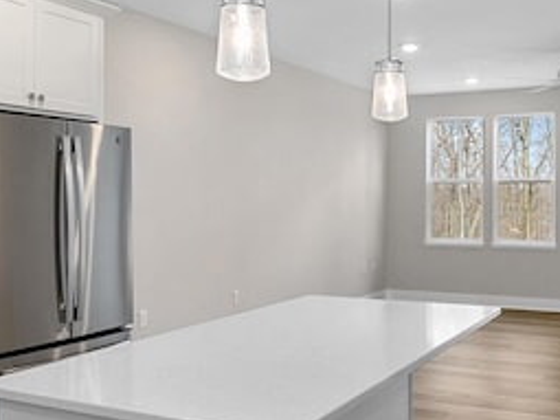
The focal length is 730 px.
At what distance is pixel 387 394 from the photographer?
269 centimetres

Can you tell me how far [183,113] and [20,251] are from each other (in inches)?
91.0

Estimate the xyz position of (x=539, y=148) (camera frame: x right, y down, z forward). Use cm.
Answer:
(305, -72, 836)

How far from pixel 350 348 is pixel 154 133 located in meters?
3.26

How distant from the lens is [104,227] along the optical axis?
12.4 feet

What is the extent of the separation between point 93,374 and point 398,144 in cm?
762

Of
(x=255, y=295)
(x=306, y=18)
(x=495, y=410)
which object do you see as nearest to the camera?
(x=495, y=410)

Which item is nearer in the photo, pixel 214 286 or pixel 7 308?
pixel 7 308

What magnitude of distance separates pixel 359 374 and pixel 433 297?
7348 millimetres

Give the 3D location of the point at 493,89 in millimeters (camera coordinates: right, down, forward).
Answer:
(2522, -1424, 8438)

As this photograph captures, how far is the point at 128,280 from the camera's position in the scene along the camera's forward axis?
3929 mm

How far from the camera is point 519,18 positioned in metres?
5.18

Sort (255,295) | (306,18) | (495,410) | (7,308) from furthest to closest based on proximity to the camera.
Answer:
(255,295)
(306,18)
(495,410)
(7,308)

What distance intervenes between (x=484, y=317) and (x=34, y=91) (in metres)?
2.39

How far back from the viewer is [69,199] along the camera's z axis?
3.55 metres

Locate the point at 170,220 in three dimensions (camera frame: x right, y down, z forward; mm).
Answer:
(-776, 77, 5327)

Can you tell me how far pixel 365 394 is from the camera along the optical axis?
171 centimetres

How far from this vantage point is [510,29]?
5517 millimetres

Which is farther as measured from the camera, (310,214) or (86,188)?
(310,214)

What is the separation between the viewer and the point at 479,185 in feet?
28.6

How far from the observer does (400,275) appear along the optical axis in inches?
359

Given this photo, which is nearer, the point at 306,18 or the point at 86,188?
the point at 86,188

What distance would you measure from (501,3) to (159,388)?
3.94 metres
